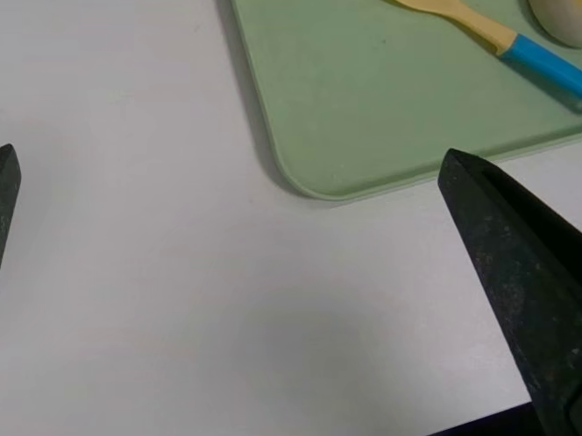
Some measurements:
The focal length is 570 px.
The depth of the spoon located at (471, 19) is 35.9 centimeters.
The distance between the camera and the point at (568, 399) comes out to 9.4 centimeters.
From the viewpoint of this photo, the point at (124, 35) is 31.1 centimeters away.
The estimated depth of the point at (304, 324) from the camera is 32.8 centimeters.
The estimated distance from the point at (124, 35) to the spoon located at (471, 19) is 21.0 centimeters.
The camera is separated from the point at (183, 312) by 31.0 centimeters.
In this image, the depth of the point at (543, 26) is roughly 37.5 centimeters.
